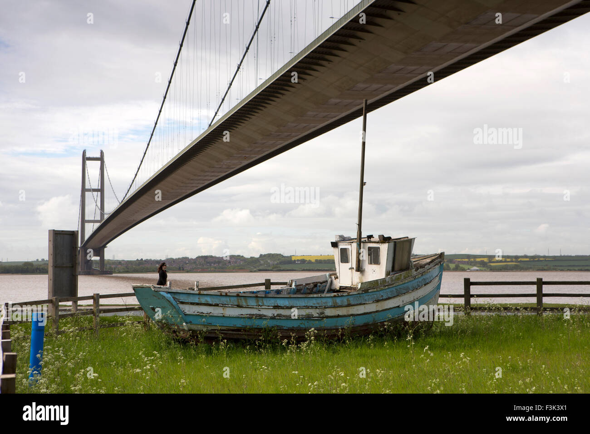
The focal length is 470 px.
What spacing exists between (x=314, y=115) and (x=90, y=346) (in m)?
17.5

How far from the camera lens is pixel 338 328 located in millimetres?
10625

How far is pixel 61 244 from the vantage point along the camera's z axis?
11.4 m

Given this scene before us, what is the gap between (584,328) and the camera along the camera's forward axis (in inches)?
464

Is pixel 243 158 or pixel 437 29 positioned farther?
pixel 243 158

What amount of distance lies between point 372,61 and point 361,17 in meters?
3.06

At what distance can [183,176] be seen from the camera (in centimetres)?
3759

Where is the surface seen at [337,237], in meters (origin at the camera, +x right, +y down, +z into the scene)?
(1.23, 0.59, 13.52)

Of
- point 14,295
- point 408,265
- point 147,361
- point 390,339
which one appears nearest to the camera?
point 147,361

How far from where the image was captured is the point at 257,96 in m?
23.6

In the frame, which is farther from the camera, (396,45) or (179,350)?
(396,45)

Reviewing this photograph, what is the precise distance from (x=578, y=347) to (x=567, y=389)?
4.16 meters

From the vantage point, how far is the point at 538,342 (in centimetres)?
1024

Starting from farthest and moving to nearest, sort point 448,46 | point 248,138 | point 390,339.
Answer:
point 248,138 > point 448,46 > point 390,339

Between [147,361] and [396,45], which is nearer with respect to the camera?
[147,361]

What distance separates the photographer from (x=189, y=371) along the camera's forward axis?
827 cm

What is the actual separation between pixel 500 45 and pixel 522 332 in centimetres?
1016

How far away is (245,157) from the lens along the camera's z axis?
33.3 m

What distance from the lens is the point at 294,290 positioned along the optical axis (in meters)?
12.9

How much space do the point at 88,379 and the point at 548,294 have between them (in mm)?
13812

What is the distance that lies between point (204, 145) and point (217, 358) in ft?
77.7

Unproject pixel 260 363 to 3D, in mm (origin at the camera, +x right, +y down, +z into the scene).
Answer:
(-654, 2757, 8773)
